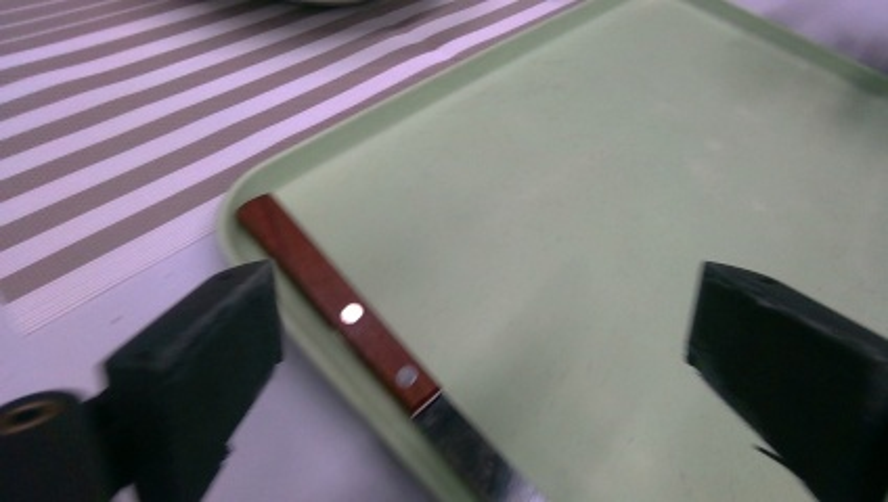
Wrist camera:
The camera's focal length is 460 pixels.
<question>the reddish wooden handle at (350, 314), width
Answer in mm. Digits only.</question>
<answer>13</answer>
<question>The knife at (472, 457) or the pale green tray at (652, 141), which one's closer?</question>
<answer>knife</answer>
